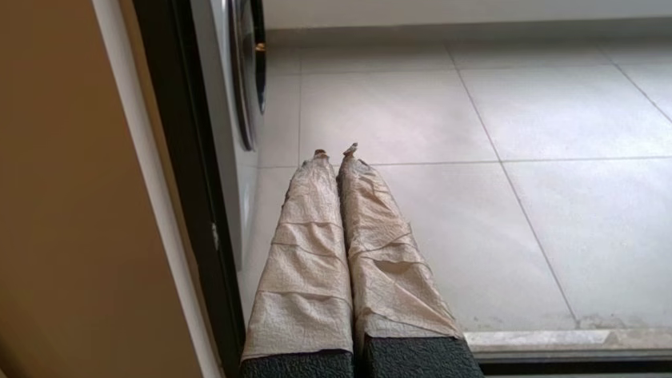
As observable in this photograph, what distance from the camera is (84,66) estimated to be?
1.435ft

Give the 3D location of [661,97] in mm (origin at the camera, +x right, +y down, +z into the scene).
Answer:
(1094, -311, 1889)

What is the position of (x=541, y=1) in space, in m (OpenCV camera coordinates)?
(0.792, -0.733, 2.144)

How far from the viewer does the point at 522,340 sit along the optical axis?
1.092m

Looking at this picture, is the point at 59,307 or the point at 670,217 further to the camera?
the point at 670,217

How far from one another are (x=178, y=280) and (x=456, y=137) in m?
1.237

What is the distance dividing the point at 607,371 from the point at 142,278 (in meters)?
0.905

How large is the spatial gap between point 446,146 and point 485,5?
798mm

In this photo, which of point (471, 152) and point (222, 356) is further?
point (471, 152)

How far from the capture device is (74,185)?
0.518 meters

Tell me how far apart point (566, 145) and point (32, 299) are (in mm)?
1516

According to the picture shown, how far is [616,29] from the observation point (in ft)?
7.349

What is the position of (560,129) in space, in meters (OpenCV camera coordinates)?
(0.701, -0.186, 1.735)

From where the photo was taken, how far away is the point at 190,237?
69.0 centimetres

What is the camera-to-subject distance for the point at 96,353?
2.321ft

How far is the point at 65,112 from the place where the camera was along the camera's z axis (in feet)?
1.523

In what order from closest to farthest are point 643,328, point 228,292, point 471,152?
point 228,292 → point 643,328 → point 471,152

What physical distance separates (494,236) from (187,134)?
3.174 feet

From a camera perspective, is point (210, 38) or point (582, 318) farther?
point (582, 318)

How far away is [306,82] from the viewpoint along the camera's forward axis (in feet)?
6.507

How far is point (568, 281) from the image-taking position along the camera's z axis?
4.062ft

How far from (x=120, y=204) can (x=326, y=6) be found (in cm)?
174.6

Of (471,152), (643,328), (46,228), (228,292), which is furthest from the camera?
(471,152)
